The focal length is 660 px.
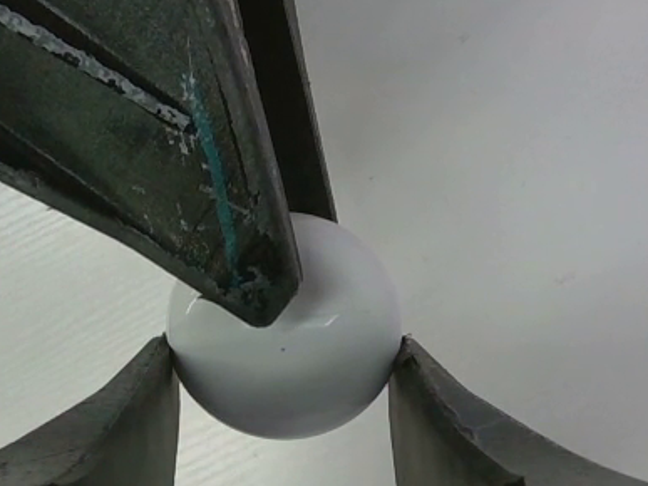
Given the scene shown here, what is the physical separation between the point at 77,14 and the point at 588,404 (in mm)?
232

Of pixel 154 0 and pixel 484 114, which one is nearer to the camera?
pixel 154 0

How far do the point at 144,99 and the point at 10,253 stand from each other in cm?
18.8

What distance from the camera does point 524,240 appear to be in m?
0.26

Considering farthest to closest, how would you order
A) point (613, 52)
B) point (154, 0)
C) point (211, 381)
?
point (613, 52) > point (211, 381) > point (154, 0)

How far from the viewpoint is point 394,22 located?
10.02 inches

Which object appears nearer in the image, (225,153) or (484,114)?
(225,153)

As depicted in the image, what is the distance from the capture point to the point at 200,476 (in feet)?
0.86

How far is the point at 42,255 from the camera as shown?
0.26 m

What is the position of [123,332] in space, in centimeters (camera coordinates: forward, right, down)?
(26.1, -8.2, 3.6)

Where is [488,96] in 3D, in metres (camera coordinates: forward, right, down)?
(0.254, 0.062, -0.056)

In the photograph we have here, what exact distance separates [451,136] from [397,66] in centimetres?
3.4

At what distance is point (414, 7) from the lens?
0.25 m

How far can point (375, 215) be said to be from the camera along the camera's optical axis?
0.842 feet

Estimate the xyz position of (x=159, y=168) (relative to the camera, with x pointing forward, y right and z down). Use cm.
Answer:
(10.7, -2.7, -1.2)

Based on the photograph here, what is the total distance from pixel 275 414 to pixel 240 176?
0.05 m

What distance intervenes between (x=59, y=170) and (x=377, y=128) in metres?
0.16

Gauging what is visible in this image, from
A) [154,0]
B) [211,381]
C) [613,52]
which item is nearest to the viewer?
[154,0]

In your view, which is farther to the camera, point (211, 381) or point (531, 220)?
point (531, 220)

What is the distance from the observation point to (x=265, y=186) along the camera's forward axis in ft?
0.35

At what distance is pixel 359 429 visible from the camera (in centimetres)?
25.9

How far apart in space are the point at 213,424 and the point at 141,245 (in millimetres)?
166

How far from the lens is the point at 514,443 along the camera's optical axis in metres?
0.09
